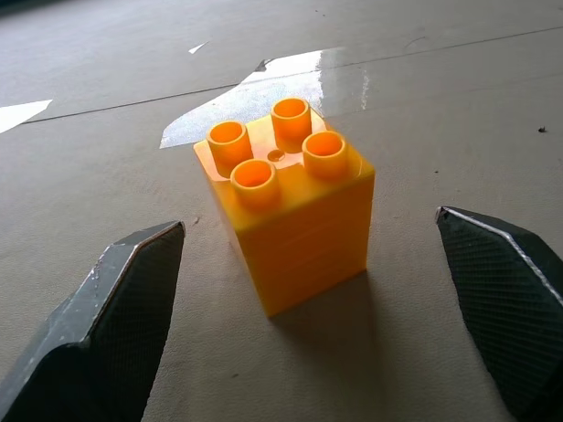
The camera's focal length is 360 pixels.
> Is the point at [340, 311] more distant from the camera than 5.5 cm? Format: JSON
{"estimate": true}
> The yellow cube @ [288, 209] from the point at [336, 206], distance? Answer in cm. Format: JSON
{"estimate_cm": 1}
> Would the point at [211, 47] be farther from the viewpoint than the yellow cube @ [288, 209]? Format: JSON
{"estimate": true}
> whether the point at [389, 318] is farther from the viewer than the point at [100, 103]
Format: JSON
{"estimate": false}
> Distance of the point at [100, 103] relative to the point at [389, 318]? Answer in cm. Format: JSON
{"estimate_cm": 18}
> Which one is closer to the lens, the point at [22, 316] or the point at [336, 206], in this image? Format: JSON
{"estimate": "point at [336, 206]"}
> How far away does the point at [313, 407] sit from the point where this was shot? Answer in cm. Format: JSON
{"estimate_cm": 8}
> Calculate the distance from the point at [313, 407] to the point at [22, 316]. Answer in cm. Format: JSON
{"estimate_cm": 9}
